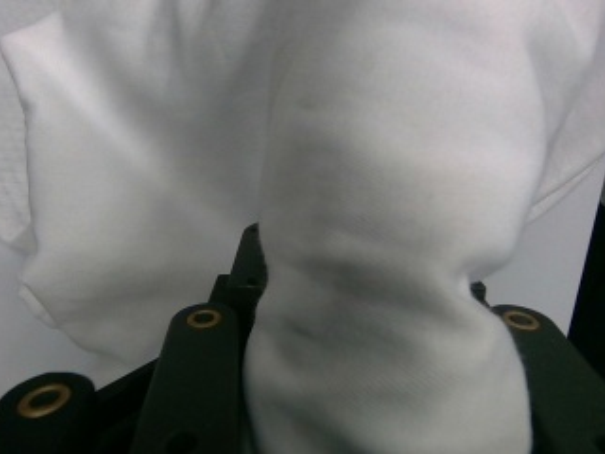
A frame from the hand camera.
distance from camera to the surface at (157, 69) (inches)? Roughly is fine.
6
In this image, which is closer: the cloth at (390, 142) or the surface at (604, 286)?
cloth at (390, 142)
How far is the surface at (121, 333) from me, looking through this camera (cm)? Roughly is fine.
17
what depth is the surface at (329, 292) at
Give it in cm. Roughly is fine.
6
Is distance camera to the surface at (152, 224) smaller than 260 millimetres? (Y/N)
Y
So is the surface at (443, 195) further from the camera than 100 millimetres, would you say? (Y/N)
N
